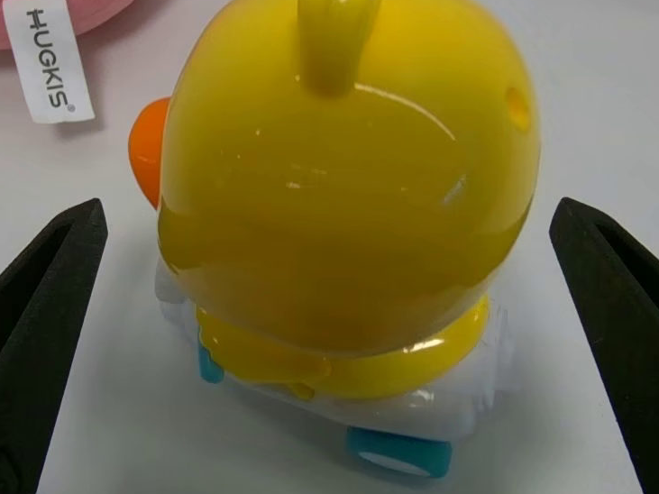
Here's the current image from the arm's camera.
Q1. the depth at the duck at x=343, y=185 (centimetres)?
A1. 6.4 cm

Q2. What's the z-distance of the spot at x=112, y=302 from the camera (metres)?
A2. 0.176 m

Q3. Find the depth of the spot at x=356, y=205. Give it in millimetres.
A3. 64 mm

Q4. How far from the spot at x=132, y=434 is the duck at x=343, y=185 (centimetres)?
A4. 12.4 cm

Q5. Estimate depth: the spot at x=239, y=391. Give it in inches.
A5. 6.4 in

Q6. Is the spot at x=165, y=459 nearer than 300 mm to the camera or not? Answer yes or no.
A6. yes

